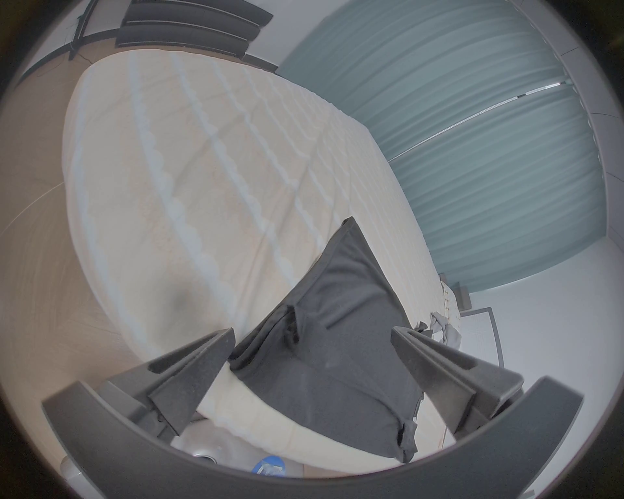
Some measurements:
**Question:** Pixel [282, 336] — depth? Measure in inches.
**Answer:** 6.0 in

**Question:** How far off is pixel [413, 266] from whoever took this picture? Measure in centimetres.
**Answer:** 61.6 cm

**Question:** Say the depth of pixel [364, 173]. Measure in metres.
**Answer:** 0.519 m

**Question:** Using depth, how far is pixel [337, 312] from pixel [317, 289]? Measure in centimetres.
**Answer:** 4.6 cm

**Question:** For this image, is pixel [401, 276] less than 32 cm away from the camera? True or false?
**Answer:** false

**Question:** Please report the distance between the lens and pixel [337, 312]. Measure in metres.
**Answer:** 0.217 m

